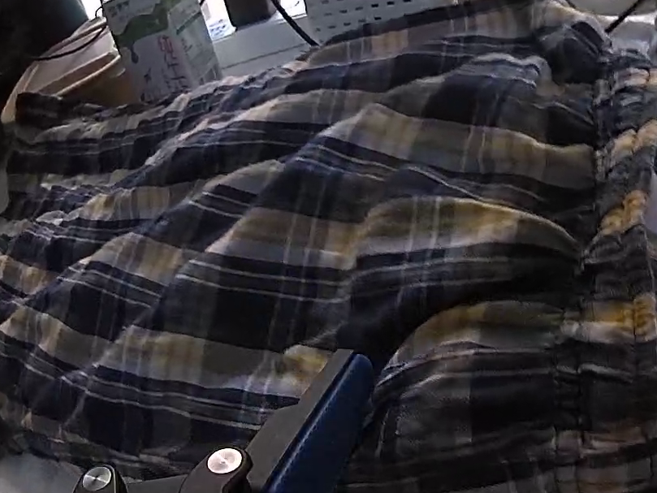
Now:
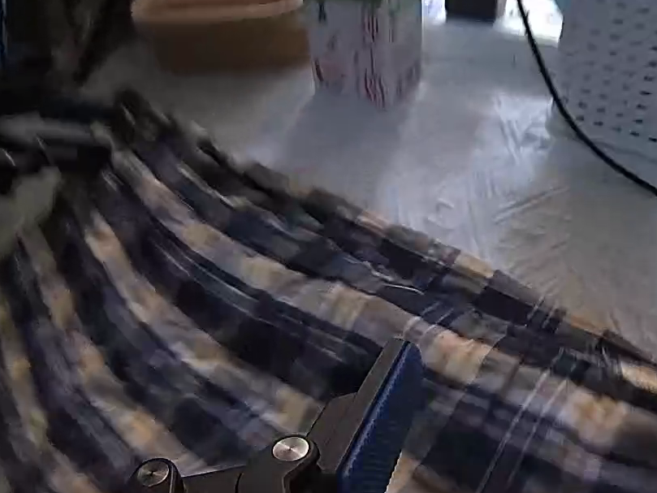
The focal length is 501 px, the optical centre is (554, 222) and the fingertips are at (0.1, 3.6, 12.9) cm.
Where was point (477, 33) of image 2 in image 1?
[259, 30]
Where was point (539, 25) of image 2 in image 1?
[295, 6]
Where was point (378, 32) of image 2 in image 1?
[175, 51]
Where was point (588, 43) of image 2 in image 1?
out of view
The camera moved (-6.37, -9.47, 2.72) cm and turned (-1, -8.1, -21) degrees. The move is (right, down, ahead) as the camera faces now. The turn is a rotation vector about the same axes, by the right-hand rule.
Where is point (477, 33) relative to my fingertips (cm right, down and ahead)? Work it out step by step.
Match in image 1: (259, 30)
Lens distortion: too large to triangulate
Depth by eye ≈ 31.7 cm
Right of the camera ≈ -5.2 cm
Down from the camera ≈ -12.7 cm
Offset = (right, down, depth) - fingertips = (-5.2, -12.7, 31.7) - (0.1, 3.6, 12.9) = (-5.3, -16.3, 18.8) cm
If I closed now, would that point be between the fingertips? no
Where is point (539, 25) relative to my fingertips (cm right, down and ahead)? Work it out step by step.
Match in image 1: (295, 6)
Lens distortion: too large to triangulate
Depth by eye ≈ 32.2 cm
Right of the camera ≈ -1.0 cm
Down from the camera ≈ -13.4 cm
Offset = (right, down, depth) - fingertips = (-1.0, -13.4, 32.2) - (0.1, 3.6, 12.9) = (-1.1, -17.0, 19.3) cm
If I closed now, would that point be between the fingertips? no
